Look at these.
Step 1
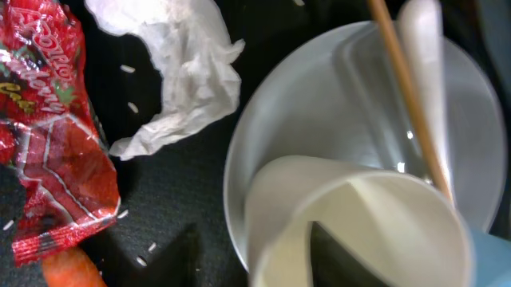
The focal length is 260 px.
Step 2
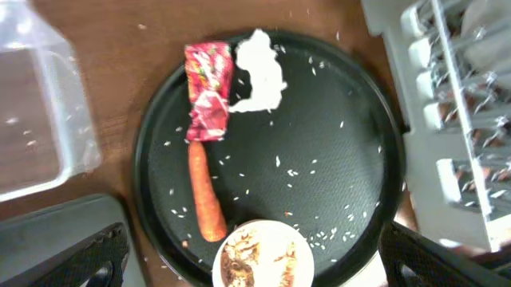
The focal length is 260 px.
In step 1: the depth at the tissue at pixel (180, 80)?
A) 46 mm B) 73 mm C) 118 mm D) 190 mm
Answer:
C)
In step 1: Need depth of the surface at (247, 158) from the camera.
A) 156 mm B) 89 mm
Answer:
A)
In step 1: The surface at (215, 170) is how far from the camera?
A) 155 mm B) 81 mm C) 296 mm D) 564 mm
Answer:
A)
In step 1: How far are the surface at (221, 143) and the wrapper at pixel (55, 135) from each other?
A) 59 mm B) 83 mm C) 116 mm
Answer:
B)
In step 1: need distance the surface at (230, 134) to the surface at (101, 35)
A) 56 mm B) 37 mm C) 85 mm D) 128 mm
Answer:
C)
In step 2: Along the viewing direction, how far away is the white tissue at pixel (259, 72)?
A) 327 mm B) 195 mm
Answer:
A)
